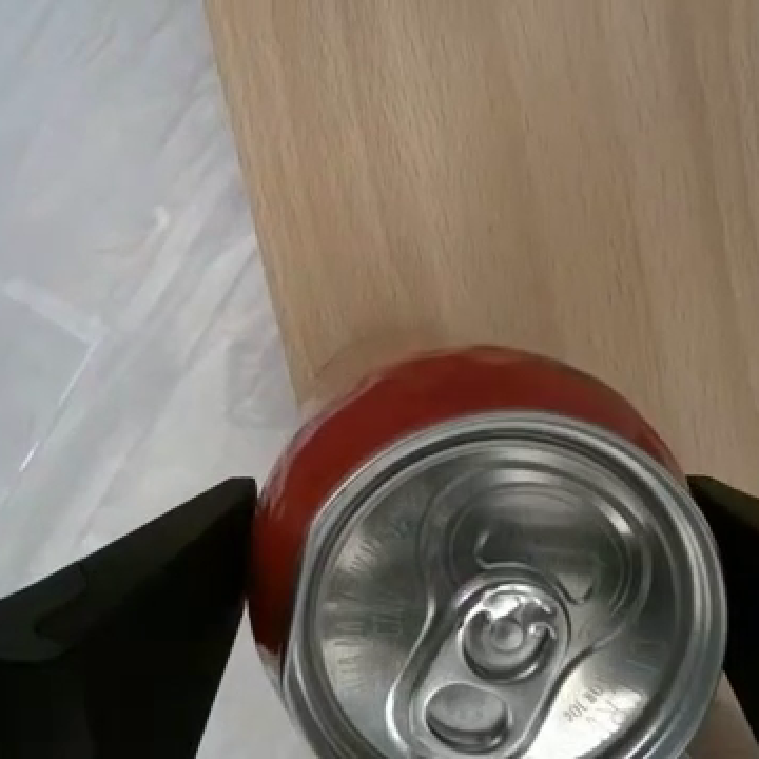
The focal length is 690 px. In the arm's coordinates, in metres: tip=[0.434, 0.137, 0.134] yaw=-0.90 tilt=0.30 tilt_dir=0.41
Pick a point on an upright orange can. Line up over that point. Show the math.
Upright orange can: at (485, 591)
Going straight down, the gripper lands at: (459, 505)
Gap right in the image ≈ -0.002 m
Gap up in the image ≈ -0.004 m
Image right, in the arm's axes = (cos(yaw), sin(yaw)) = (cos(-0.90), sin(-0.90)) = (0.622, -0.783)
Image up, in the arm's axes = (-sin(yaw), cos(yaw)) = (0.783, 0.622)
Move = gap right * image right + gap up * image up = -0.002 * (0.622, -0.783) + (-0.004) * (0.783, 0.622) = (-0.004, -0.001) m
Target = tip + move = (0.434, 0.137) + (-0.004, -0.001) = (0.430, 0.136) m
Length of the move = sqrt((-0.004)^2 + (-0.001)^2) = 0.004 m
Lined up before the move (within 0.02 m)? 0.004 < 0.02, so yes
